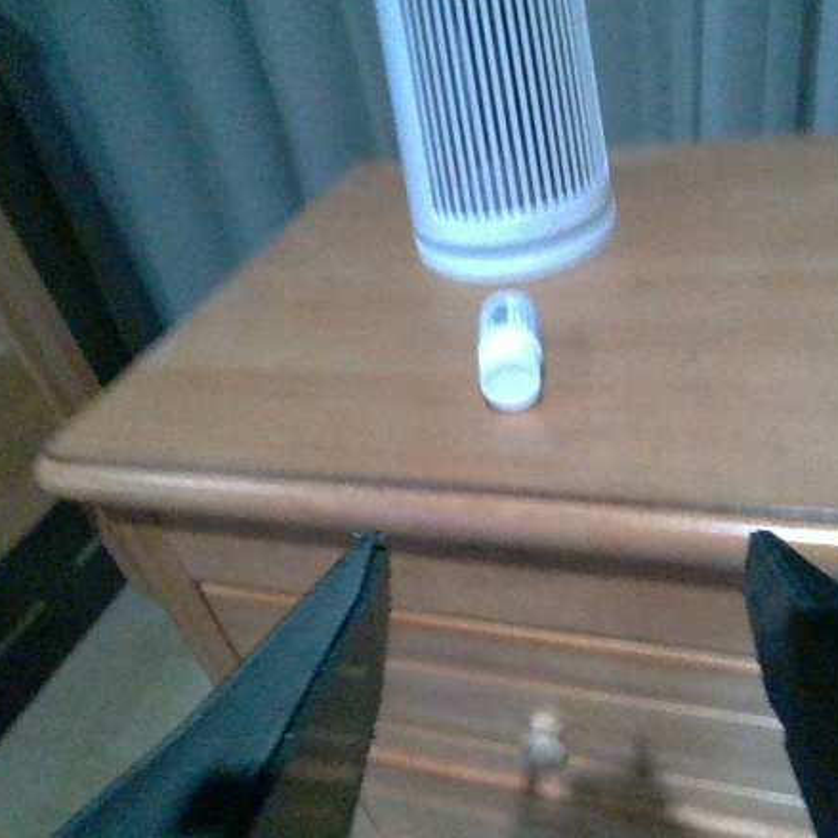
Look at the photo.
The medicine bottle sits thirty-two centimetres from the camera.
